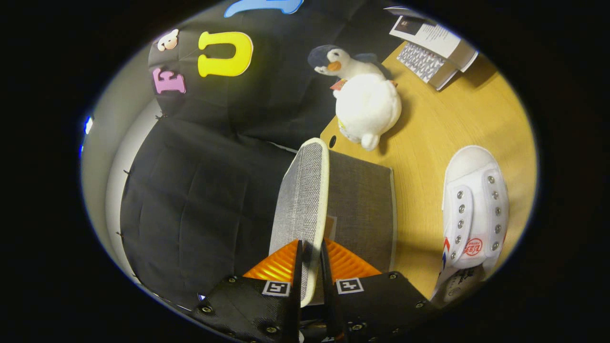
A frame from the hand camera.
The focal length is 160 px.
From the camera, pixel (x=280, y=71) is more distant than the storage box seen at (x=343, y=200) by 28.1 centimetres.
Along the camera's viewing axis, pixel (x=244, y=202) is 88.3 centimetres out.
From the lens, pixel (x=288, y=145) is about 105.8 centimetres away.
